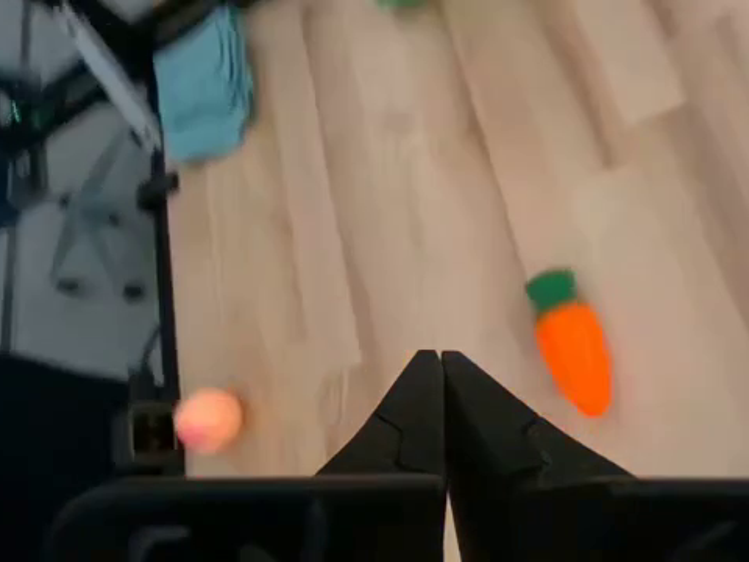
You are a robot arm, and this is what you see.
Compared with the jaws, the carrot is off to the right.
